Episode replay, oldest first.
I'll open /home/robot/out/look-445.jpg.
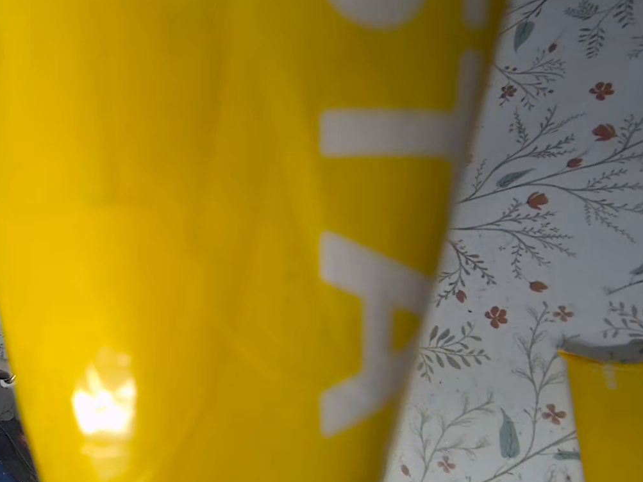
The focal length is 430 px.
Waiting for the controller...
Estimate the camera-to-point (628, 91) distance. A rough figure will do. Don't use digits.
Forty-six centimetres

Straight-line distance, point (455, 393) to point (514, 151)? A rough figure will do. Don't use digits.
Twenty-two centimetres

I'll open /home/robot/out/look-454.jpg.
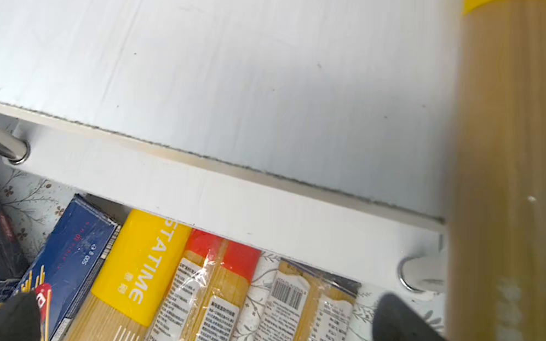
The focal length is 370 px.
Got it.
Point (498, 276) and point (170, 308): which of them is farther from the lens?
Point (170, 308)

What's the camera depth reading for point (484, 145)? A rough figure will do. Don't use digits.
Twelve centimetres

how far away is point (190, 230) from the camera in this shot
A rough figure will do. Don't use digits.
Forty-five centimetres

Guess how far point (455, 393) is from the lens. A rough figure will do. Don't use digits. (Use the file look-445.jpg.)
Forty centimetres

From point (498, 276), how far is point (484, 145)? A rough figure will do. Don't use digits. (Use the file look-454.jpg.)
Three centimetres

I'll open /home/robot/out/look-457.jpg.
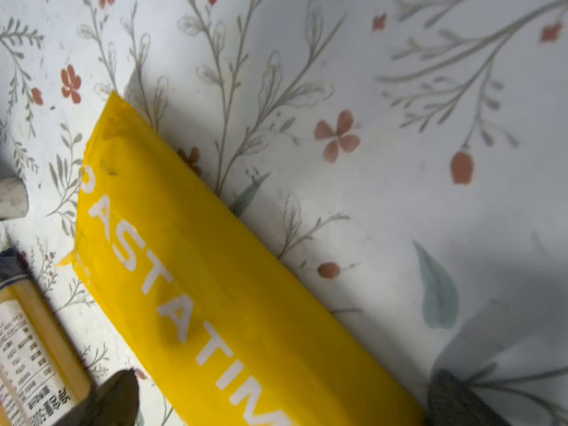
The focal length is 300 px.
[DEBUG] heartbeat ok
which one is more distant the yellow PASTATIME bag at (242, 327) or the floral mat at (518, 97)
The yellow PASTATIME bag

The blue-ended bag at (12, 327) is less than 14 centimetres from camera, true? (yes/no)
No

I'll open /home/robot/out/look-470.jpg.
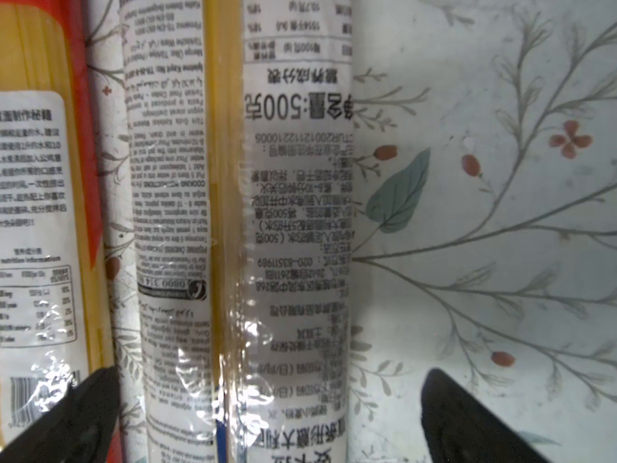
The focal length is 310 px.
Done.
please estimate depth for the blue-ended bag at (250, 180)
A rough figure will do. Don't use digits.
Ten centimetres

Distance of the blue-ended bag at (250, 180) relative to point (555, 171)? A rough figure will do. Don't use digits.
Eleven centimetres

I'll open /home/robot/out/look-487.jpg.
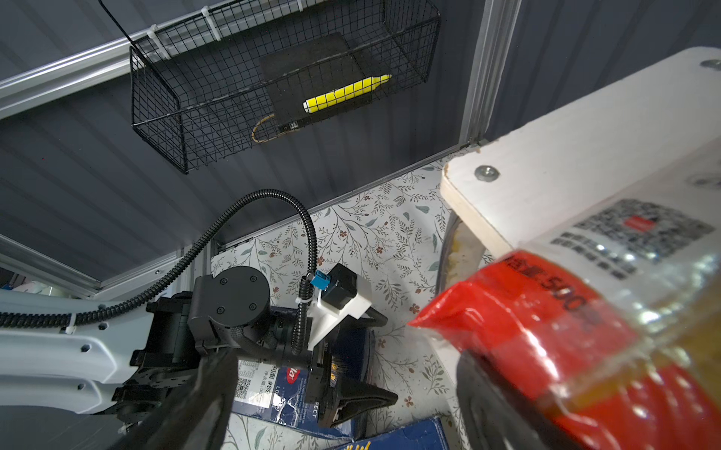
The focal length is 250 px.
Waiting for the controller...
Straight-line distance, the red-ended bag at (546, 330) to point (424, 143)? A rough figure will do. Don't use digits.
Sixty-five centimetres

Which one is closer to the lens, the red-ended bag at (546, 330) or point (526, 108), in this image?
The red-ended bag at (546, 330)

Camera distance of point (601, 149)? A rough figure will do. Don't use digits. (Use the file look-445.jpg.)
Forty-five centimetres

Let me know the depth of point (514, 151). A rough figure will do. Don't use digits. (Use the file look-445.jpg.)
Forty-seven centimetres

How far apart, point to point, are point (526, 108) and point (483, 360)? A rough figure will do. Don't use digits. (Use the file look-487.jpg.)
Sixty-one centimetres

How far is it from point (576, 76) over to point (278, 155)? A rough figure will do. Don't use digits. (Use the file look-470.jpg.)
Eleven centimetres

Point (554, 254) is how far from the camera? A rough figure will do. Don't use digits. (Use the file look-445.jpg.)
Forty-two centimetres

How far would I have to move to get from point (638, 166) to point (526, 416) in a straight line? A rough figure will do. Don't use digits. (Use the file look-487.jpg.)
Fourteen centimetres

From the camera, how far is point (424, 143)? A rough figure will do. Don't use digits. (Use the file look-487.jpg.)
Sixty-six centimetres

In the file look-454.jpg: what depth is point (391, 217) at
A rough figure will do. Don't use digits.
Fourteen centimetres

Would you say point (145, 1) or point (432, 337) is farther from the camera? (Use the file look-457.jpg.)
Point (145, 1)

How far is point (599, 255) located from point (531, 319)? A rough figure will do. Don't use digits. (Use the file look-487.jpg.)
Three centimetres

